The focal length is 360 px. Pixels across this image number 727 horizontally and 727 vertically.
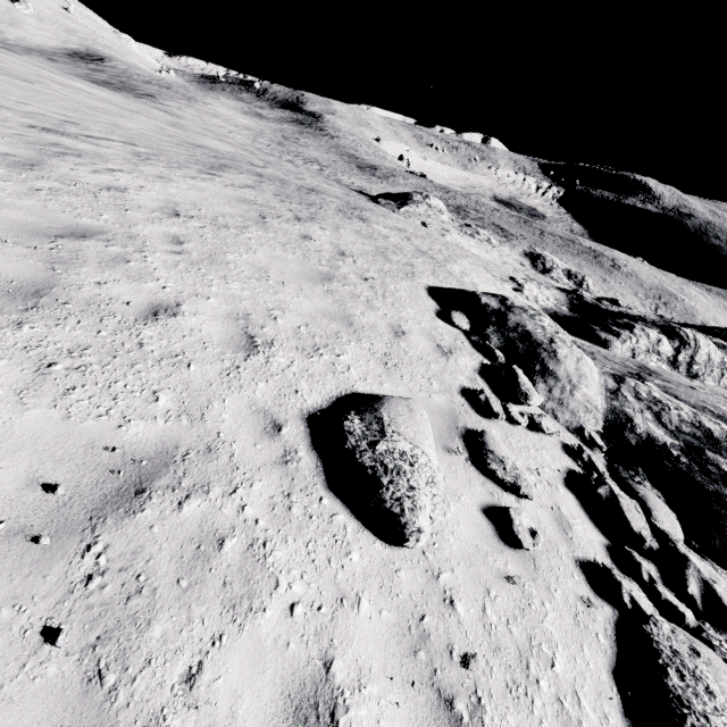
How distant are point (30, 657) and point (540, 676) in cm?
374

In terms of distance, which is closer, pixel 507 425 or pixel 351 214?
pixel 507 425

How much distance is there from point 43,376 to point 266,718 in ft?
10.1

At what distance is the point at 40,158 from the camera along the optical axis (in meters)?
6.46

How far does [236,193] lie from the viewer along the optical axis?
10250 millimetres

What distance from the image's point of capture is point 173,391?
3594mm

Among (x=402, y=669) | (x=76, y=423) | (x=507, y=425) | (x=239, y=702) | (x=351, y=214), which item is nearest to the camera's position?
(x=239, y=702)

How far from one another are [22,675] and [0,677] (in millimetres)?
84

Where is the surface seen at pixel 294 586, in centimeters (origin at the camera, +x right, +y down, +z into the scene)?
(-52, 169, 276)

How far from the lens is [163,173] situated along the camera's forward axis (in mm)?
8891

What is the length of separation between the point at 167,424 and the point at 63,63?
9694 centimetres

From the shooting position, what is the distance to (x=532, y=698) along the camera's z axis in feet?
9.87

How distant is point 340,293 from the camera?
7438mm

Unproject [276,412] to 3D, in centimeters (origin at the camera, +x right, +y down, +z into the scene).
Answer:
(-96, 55, 402)

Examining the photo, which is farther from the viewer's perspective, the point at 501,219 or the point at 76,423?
the point at 501,219

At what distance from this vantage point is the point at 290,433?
12.8ft

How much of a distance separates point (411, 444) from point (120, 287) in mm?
4004

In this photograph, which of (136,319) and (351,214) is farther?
(351,214)

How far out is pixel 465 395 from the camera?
257 inches

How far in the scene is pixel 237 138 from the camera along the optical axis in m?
40.8

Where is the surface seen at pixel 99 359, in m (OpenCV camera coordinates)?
(-2.53, -0.04, 3.48)

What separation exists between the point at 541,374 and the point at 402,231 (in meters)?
12.5

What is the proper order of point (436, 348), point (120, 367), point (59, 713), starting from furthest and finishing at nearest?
point (436, 348) > point (120, 367) > point (59, 713)
